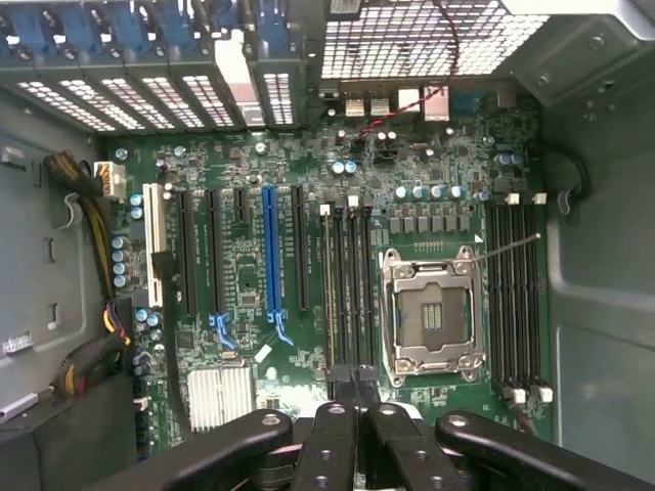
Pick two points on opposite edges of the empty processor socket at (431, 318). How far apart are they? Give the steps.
Real span ≈ 8.3 cm
Edge pixels: (429, 261), (434, 373)
Span in pixels = √((434 - 429)² + (373 - 261)²) = 112 px
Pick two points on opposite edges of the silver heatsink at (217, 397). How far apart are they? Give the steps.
Real span ≈ 4.5 cm
Edge pixels: (189, 400), (254, 395)
Span in pixels = √((254 - 189)² + (400 - 395)²) = 65 px
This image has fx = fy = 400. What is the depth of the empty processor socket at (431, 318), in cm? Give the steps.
Depth = focal length × real span / span in pixels = 400 × 8.3 / 112 = 29.6 cm
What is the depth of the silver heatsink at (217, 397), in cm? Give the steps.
Depth = focal length × real span / span in pixels = 400 × 4.5 / 65 = 27.7 cm
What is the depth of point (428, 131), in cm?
29.5
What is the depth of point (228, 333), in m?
0.294
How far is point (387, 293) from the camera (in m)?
0.297
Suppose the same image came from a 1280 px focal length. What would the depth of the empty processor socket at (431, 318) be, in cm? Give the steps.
Depth = focal length × real span / span in pixels = 1280 × 8.3 / 112 = 94.9 cm
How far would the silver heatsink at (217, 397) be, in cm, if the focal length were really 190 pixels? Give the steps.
Depth = focal length × real span / span in pixels = 190 × 4.5 / 65 = 13.2 cm
